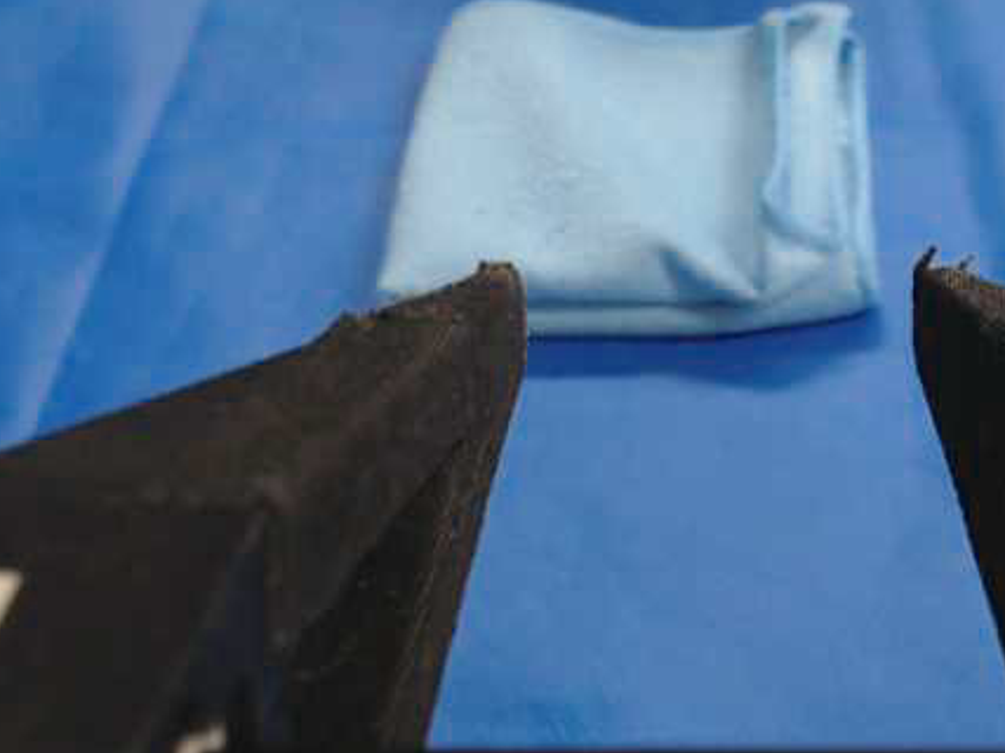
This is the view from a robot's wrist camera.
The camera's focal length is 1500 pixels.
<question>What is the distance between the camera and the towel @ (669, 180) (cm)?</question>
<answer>44.8</answer>
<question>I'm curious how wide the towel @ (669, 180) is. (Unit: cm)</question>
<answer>14.5</answer>
